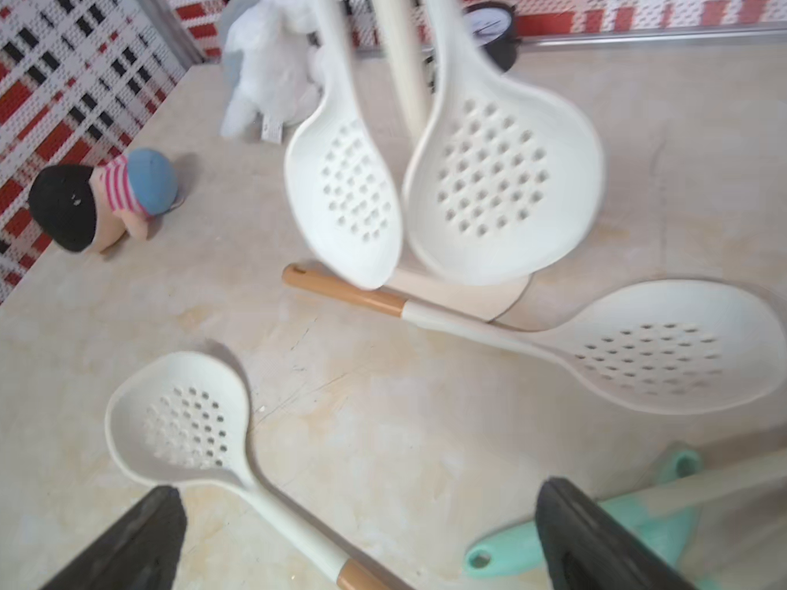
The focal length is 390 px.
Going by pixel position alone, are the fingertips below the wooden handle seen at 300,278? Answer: Yes.
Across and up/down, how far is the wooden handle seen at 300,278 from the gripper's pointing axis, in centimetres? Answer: Move the gripper 5.5 cm left and 6.3 cm down.
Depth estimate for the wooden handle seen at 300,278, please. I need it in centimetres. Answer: Depth: 36.6 cm.
